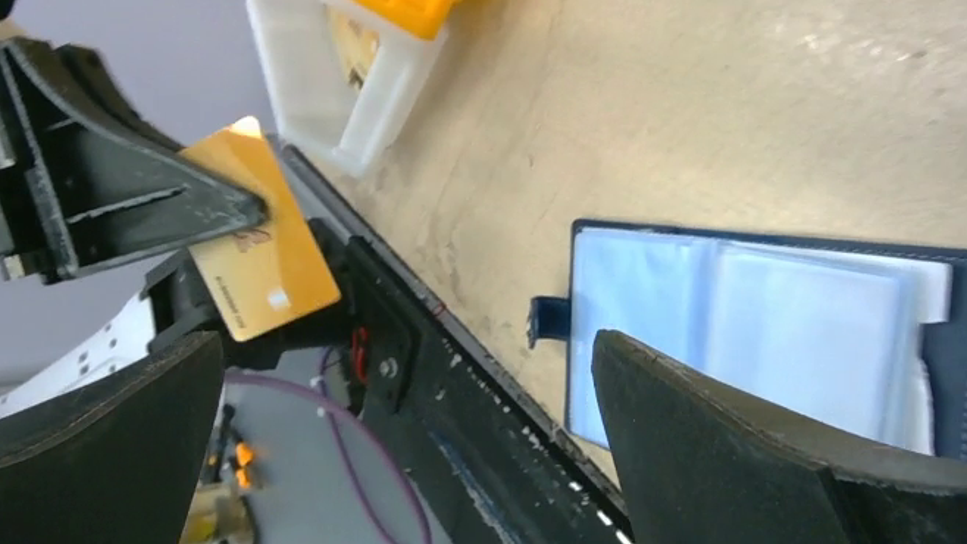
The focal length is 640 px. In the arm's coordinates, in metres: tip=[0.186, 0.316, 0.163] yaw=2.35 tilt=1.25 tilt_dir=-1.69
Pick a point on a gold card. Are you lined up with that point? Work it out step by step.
Gold card: at (263, 266)
Where the gripper would land if it went straight down: (763, 320)
Gap right in the image ≈ -0.137 m
Gap up in the image ≈ 0.018 m
Image right, in the arm's axes = (cos(yaw), sin(yaw)) = (cos(2.35), sin(2.35)) = (-0.703, 0.711)
Image up, in the arm's axes = (-sin(yaw), cos(yaw)) = (-0.711, -0.703)
Move = gap right × image right + gap up × image up = -0.137 × (-0.703, 0.711) + 0.018 × (-0.711, -0.703) = (0.084, -0.110) m
Target = tip + move = (0.186, 0.316) + (0.084, -0.110) = (0.270, 0.206) m
Length of the move = √(0.084² + (-0.110)²) = 0.138 m
Lined up (within 0.02 m)? 0.138 ≥ 0.02, so no
